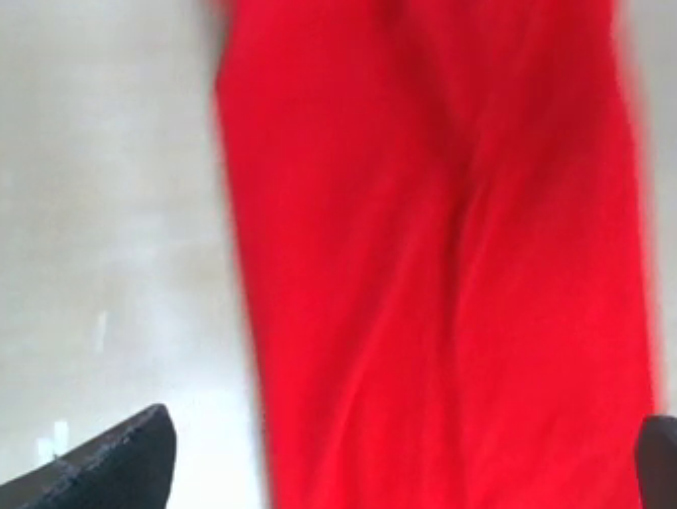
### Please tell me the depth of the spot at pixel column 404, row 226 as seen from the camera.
39.7 centimetres

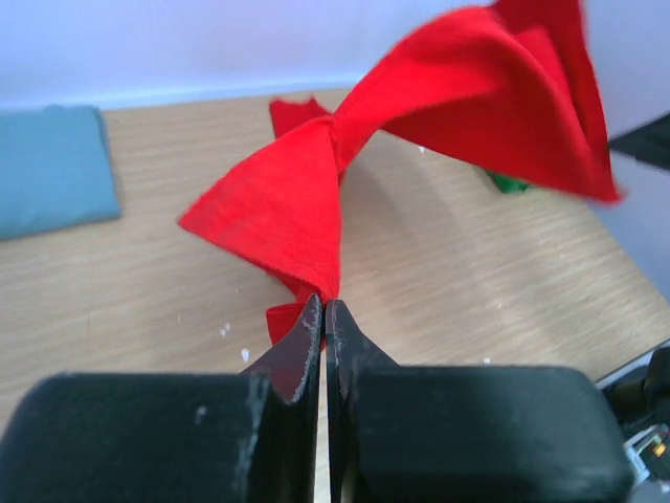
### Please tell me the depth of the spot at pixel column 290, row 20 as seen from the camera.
71.9 centimetres

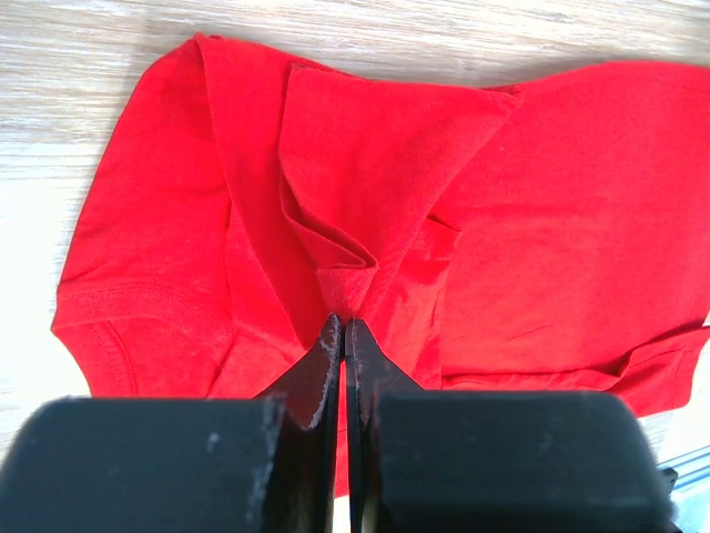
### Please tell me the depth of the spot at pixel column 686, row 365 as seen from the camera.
49.6 centimetres

